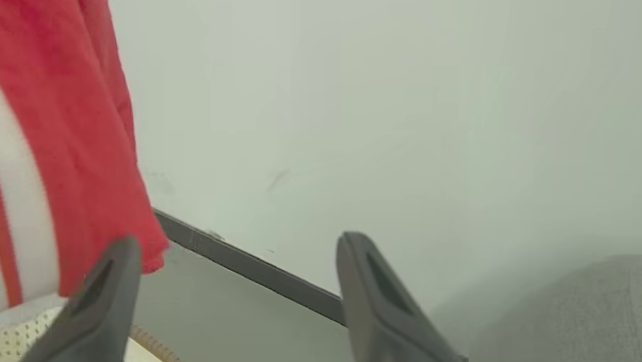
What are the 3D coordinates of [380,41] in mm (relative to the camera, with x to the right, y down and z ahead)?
(52, -127, 488)

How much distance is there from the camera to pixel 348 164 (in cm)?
56.4

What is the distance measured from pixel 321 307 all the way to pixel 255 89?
0.318 meters

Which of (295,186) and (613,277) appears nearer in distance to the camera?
(613,277)

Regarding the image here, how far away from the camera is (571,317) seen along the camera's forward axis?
43.9cm

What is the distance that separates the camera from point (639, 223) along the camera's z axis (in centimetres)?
50.0

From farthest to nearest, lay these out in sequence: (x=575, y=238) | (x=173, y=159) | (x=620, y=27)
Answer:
(x=173, y=159) → (x=575, y=238) → (x=620, y=27)

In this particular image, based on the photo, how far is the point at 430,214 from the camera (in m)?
0.565

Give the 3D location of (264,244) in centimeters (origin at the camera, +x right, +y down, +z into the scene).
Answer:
(-7.4, 8.5, 67.1)

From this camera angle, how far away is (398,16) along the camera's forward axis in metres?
0.472

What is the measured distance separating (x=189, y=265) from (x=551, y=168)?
1.547 feet

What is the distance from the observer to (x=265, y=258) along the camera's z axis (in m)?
0.684

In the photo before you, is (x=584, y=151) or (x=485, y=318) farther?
(x=485, y=318)

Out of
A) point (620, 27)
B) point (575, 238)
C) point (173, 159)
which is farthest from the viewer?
point (173, 159)

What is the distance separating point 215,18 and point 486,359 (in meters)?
0.442

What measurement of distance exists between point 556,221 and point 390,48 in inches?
9.01

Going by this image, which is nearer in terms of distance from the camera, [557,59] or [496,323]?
[557,59]

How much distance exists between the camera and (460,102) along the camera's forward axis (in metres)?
0.496

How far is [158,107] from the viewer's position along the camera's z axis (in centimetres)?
60.6

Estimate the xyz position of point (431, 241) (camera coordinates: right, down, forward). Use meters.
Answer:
(0.120, 0.068, 0.583)

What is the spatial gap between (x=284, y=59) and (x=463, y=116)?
0.179 metres

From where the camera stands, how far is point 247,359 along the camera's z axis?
61.9 cm

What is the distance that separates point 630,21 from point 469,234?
0.231 meters
